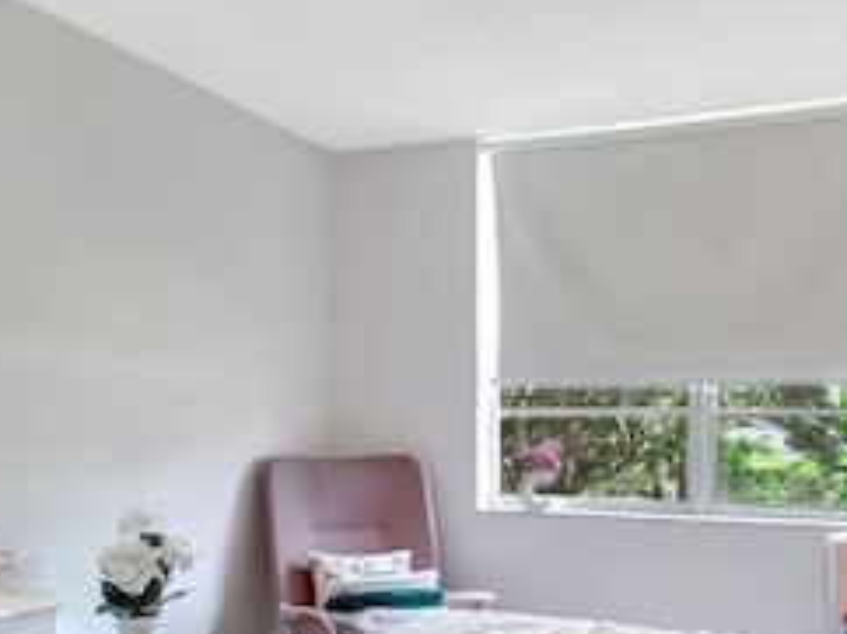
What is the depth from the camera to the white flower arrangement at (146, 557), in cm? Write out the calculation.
Opposite edges: (145, 510), (145, 617)
True size parallel to the image plane ≈ 31.6 cm
Size in pixels = 617 − 510 = 107 px
Focal length ≈ 1020 px
Depth = focal length × true size / size in pixels = 1020 × 31.6 / 107 = 301.2 cm
